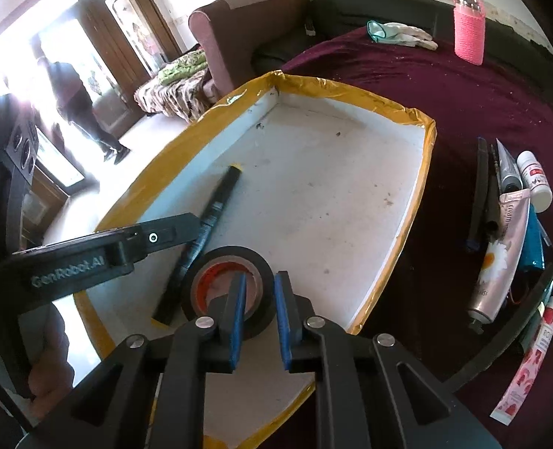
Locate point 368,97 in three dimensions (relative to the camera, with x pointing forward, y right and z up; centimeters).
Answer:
(17.8, 8.9, 11.8)

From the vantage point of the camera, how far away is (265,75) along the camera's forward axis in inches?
8.49

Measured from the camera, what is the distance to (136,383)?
0.045 metres

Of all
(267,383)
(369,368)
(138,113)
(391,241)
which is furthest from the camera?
(138,113)

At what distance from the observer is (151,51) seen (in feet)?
6.361

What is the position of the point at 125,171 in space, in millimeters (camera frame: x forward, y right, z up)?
(1640, -1310, 464)

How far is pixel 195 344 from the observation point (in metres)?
0.064

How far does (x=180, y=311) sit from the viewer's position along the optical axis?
14.2 cm

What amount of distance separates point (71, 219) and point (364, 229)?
2.481 m

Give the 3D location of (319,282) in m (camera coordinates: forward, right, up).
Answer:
(0.140, 0.028, -0.036)

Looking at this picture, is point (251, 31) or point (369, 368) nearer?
point (369, 368)

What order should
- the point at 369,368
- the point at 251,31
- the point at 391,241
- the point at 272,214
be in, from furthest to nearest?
the point at 251,31 → the point at 272,214 → the point at 391,241 → the point at 369,368

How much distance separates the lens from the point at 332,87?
19.3 centimetres

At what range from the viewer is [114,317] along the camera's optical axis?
14.6cm

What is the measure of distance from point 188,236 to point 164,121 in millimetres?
2282

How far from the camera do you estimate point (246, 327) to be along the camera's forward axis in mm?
121

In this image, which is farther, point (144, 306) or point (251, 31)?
point (251, 31)

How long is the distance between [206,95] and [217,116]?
4.610ft

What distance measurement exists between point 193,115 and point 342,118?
1.635 metres

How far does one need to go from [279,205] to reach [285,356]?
0.124 metres

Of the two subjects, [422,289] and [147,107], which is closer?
[422,289]

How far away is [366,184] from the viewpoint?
17.1 cm

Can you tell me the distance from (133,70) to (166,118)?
101.5cm
